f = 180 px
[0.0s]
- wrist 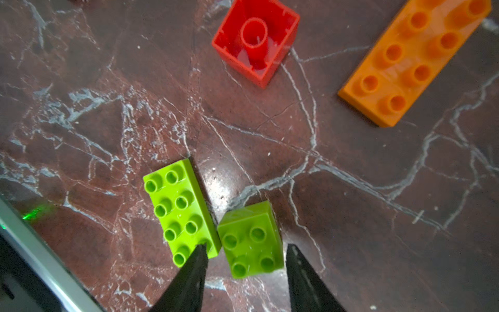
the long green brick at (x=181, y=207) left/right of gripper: Left.
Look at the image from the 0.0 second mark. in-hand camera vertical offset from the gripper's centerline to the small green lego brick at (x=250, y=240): Up: 3 millimetres.
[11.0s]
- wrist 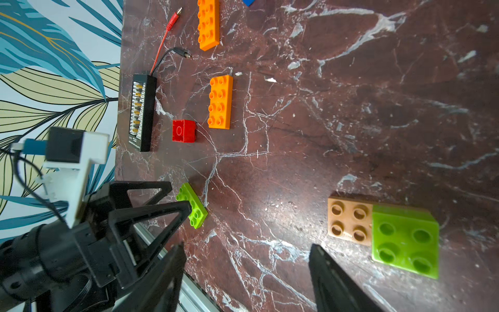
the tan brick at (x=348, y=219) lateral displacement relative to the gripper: Right: 85 millimetres.
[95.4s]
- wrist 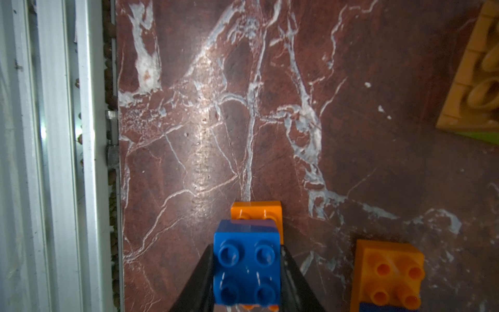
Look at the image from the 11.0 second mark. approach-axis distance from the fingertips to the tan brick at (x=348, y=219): 45 millimetres.
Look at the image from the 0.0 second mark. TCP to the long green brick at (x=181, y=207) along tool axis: 22 millimetres.
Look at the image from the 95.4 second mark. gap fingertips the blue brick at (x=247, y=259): 13 millimetres.
